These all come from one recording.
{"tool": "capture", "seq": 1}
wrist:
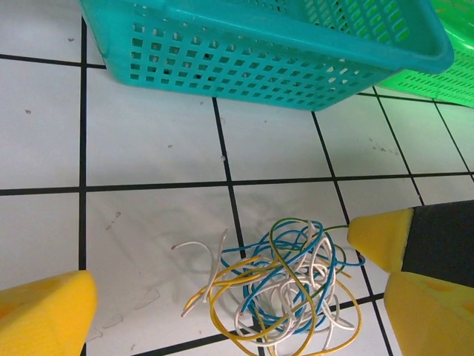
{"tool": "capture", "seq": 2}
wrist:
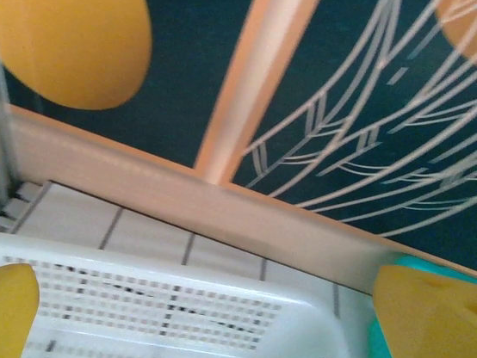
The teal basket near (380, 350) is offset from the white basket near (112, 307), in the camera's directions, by 27.9cm to the right, 6.6cm down and 4.2cm forward.
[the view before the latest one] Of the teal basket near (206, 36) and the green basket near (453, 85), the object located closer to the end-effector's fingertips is the teal basket.
